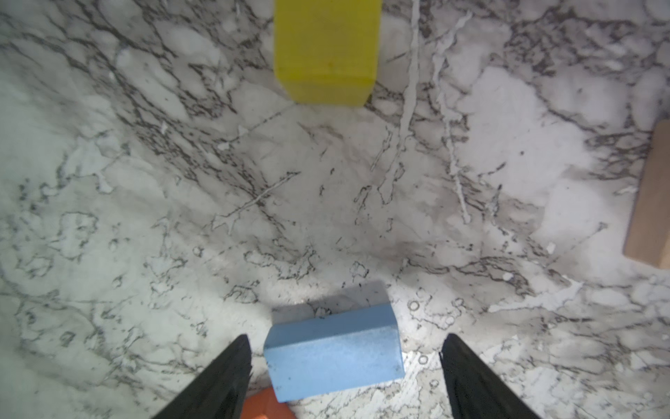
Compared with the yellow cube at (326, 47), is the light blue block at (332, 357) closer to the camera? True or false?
false
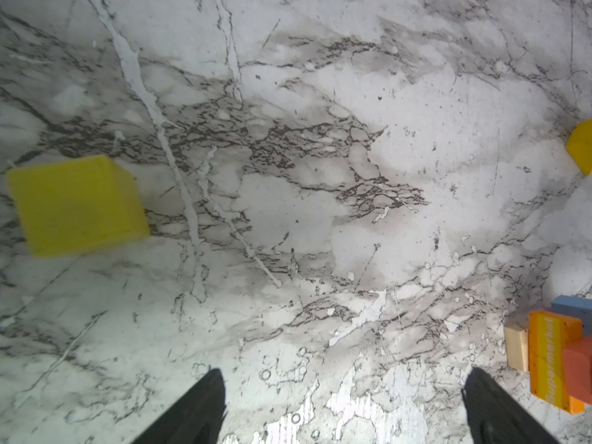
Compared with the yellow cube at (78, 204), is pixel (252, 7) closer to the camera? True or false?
false
